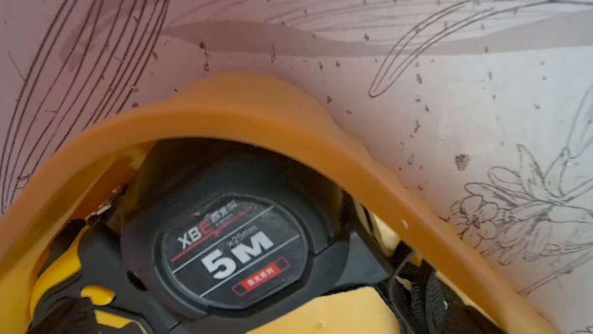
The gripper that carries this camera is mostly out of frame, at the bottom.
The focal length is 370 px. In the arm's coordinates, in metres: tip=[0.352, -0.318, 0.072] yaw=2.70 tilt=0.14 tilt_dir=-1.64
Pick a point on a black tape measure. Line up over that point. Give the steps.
Black tape measure: pixel (227, 240)
Spot straight below the gripper: (276, 280)
Gap right in the image: about -0.014 m
Gap up in the image: about 0.013 m
Image right, in the arm's axes = (cos(yaw), sin(yaw)) = (cos(2.70), sin(2.70)) = (-0.904, 0.427)
Image up, in the arm's axes = (-sin(yaw), cos(yaw)) = (-0.427, -0.904)
Move = gap right * image right + gap up * image up = -0.014 * (-0.904, 0.427) + 0.013 * (-0.427, -0.904) = (0.007, -0.018) m
Goal = tip + move = (0.352, -0.318) + (0.007, -0.018) = (0.359, -0.336) m
Length of the move = sqrt(0.007^2 + (-0.018)^2) = 0.019 m
Lined up before moving (within 0.02 m)? 0.019 < 0.02, so yes
